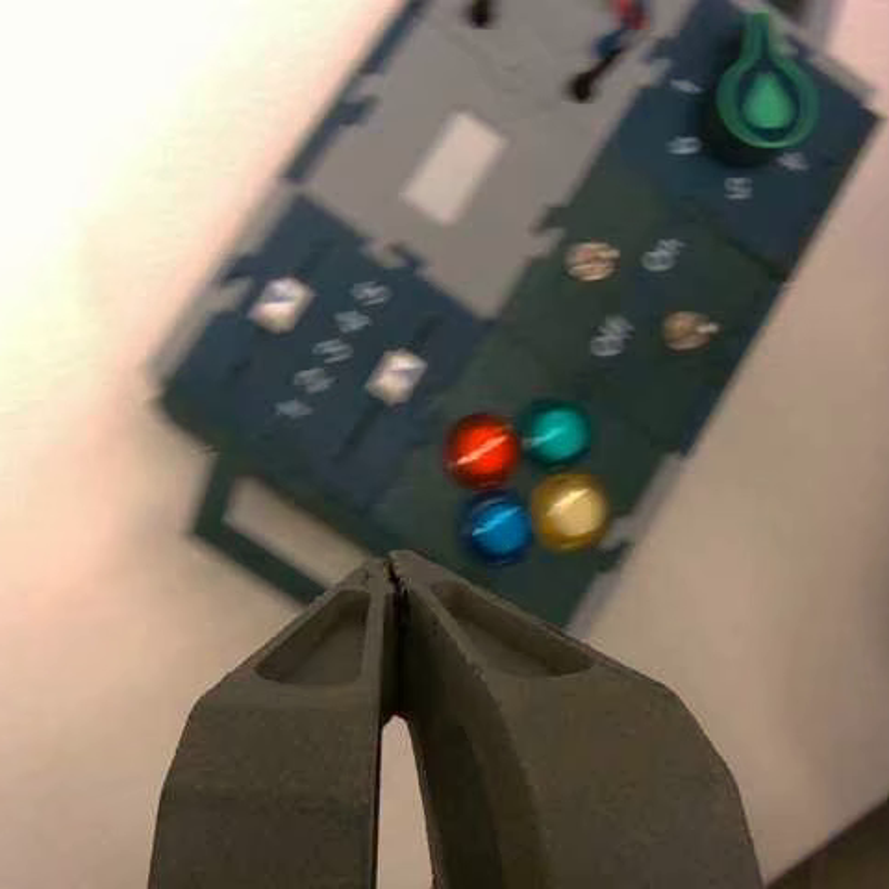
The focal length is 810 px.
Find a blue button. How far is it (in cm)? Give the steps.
Position in the image: (497, 528)
Edges: (499, 495), (499, 562)
Apparent span = 562 - 495 = 67 px
Physical span ≈ 2.7 cm
Distance = focal length · physical span / apparent span = 810 · 2.7 / 67 = 32.6 cm
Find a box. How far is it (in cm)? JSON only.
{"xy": [475, 171], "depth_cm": 34.8}
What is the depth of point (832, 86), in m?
0.38
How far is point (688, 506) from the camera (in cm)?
44.5
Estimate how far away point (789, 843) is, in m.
0.44
